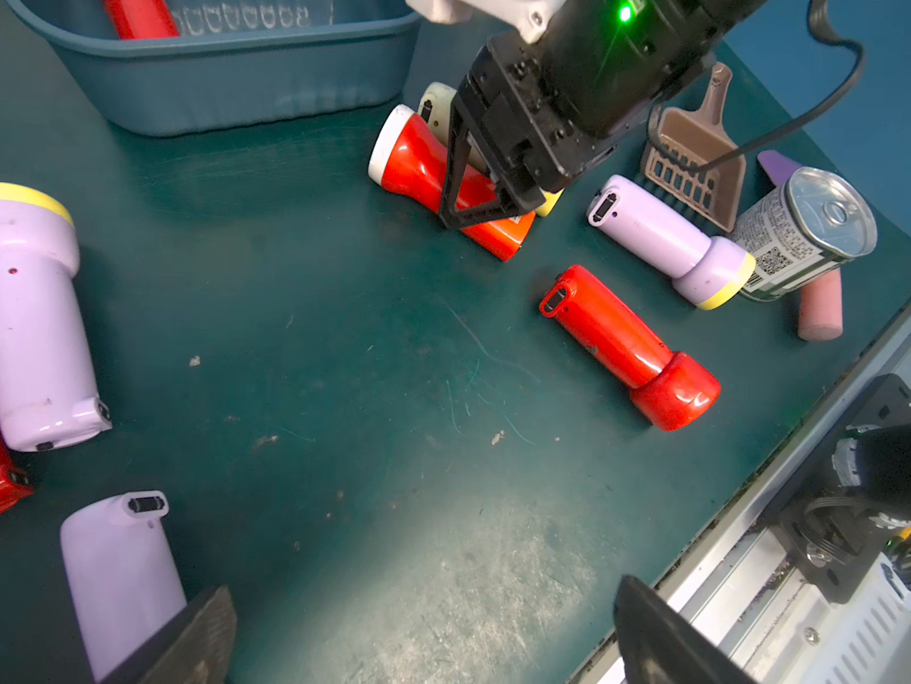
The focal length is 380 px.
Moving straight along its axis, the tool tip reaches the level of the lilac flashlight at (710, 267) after twenty centimetres.
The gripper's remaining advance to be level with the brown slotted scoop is thirty-two centimetres.
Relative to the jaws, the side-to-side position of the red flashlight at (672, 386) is fifteen centimetres to the right.
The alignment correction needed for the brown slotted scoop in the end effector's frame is twenty-four centimetres to the right and ten centimetres up.
